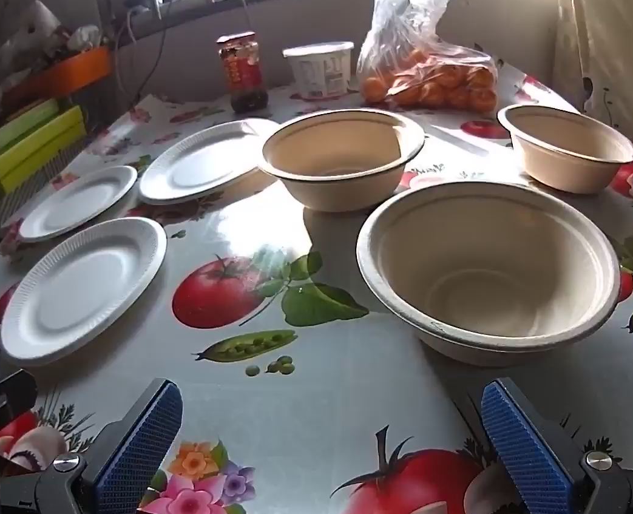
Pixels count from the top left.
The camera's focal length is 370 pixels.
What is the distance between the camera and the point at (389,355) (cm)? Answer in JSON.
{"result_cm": 17.8}
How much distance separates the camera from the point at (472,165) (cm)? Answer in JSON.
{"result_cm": 32.2}
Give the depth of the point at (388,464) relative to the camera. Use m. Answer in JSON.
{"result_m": 0.133}
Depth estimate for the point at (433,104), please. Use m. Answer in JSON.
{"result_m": 0.470}
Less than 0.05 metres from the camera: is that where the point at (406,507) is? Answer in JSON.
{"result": false}
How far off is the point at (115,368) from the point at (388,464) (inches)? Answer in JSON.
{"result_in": 6.6}
